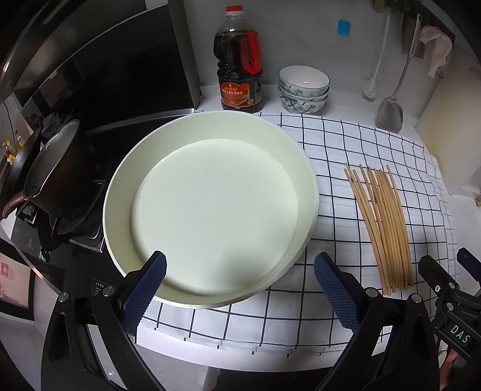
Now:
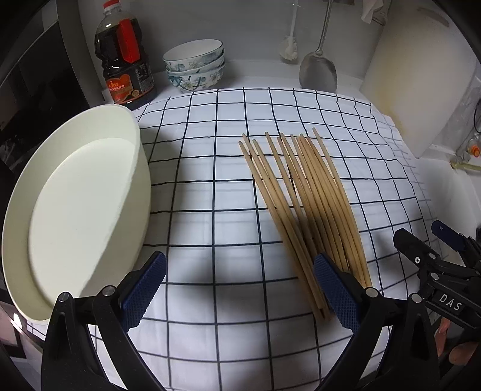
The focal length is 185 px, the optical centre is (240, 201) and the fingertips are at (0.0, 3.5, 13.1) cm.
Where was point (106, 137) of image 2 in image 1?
[234, 139]
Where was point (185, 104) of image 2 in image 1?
[298, 125]
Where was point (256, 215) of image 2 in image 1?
[357, 224]
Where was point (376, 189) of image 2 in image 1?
[420, 217]
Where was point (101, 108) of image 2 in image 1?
[236, 113]
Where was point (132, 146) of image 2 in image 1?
[267, 155]
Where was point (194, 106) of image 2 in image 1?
[306, 129]
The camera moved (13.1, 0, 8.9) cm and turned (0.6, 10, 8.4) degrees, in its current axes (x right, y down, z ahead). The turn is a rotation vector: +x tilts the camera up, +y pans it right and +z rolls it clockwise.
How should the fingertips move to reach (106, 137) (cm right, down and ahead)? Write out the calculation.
Same point in image 1: (234, 139)
Lens distortion: too large to triangulate
Depth ~ 22.0 cm
Right of the camera ~ -20.9 cm
Down from the camera ~ -9.9 cm
Offset = (right, down, depth) - fingertips = (-20.9, -9.9, 22.0) - (0.0, 3.5, 13.1) = (-20.9, -13.4, 8.9) cm
Between the fingers? no
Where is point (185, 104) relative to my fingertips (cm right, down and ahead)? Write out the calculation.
Same point in image 1: (298, 125)
Lens distortion: too large to triangulate
Depth ~ 27.9 cm
Right of the camera ~ -9.6 cm
Down from the camera ~ -16.8 cm
Offset = (right, down, depth) - fingertips = (-9.6, -16.8, 27.9) - (0.0, 3.5, 13.1) = (-9.6, -20.3, 14.8) cm
Between the fingers? no
